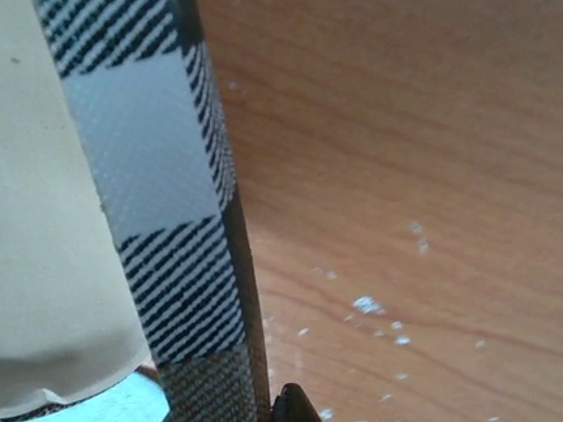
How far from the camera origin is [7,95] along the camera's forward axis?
0.108 m

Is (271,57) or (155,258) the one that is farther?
(271,57)

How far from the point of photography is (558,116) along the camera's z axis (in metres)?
0.147

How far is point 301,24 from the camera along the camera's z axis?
0.446 feet

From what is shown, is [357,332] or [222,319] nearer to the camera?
[222,319]

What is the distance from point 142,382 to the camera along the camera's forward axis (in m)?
0.158

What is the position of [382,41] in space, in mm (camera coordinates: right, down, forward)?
(26, -45, 139)

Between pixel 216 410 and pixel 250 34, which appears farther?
pixel 250 34

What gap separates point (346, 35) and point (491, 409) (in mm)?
126

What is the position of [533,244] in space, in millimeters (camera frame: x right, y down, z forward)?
(74, 10, 156)

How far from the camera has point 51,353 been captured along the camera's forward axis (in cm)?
11.9

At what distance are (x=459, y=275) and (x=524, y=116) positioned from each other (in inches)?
1.90

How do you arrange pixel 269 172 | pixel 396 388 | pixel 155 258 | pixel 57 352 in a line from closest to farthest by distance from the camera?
pixel 155 258, pixel 57 352, pixel 269 172, pixel 396 388

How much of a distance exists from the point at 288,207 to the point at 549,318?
8.8 cm

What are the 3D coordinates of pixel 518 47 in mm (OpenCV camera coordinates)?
(62, -43, 142)

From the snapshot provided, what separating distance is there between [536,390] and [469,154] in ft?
0.269

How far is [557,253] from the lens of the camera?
15.8 cm

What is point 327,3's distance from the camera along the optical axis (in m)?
0.135

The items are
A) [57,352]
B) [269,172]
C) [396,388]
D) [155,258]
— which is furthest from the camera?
[396,388]

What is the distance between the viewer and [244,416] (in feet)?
0.216

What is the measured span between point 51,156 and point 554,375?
16.4cm

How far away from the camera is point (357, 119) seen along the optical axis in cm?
14.3

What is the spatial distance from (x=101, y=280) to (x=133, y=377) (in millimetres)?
51
